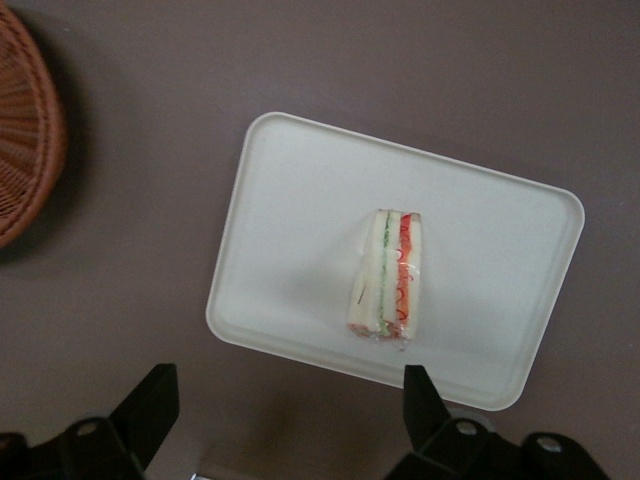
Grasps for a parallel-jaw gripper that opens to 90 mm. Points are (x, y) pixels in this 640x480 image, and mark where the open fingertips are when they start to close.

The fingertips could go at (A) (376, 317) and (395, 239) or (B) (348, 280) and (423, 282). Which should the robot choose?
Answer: B

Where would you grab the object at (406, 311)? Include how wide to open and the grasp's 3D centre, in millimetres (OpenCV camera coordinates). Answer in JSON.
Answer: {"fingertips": [[345, 276], [426, 281]], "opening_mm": 88, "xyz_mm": [69, 37, 424]}

